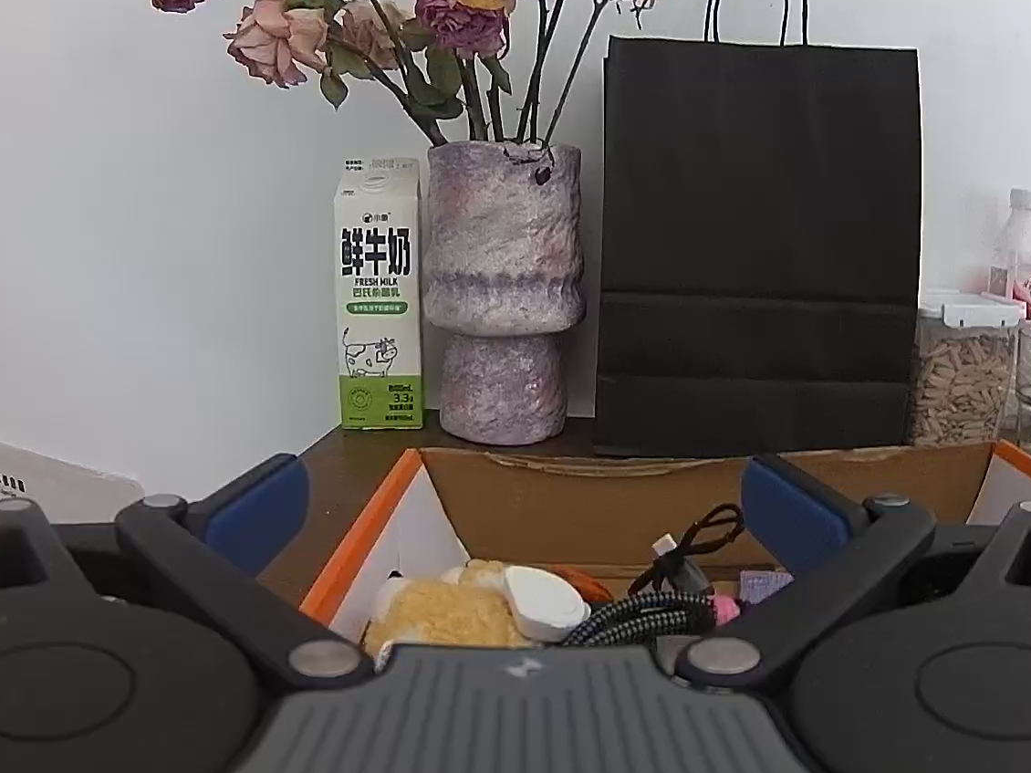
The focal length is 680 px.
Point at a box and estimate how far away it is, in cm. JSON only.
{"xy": [442, 506], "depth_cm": 34.5}
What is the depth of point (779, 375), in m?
0.506
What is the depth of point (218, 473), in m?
0.739
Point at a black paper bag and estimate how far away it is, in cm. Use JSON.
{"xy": [762, 176], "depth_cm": 49.9}
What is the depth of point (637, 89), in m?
0.512
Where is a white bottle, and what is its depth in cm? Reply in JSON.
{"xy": [1021, 271], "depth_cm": 51.7}
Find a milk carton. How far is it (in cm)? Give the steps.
Location: (377, 202)
Edge pixels: (375, 158), (380, 428)
Apparent span = sqrt((380 - 375)**2 + (428 - 158)**2) = 270 px
True span ~ 23.6 cm
Distance from the camera = focal length * true span / apparent span = 680 * 23.6 / 270 = 59.4 cm
